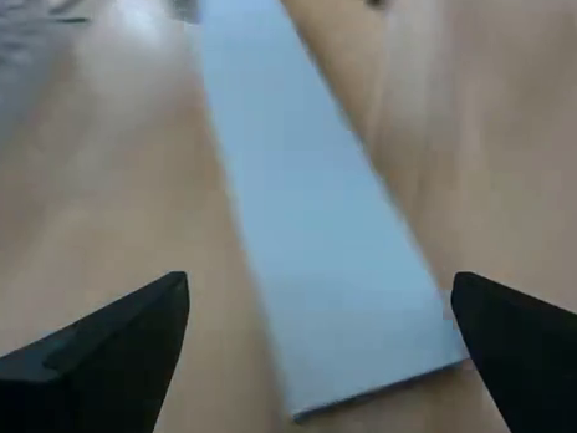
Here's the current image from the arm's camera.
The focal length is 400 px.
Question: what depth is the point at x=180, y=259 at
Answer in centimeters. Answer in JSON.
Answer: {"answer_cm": 16.0}

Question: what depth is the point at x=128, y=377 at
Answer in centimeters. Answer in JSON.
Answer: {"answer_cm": 7.3}

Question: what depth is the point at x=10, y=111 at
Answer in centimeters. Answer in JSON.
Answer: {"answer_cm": 20.3}

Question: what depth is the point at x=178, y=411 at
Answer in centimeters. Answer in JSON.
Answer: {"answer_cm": 13.0}

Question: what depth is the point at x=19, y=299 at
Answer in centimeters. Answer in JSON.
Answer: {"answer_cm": 15.3}

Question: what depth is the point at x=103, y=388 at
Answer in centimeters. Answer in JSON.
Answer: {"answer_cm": 6.6}

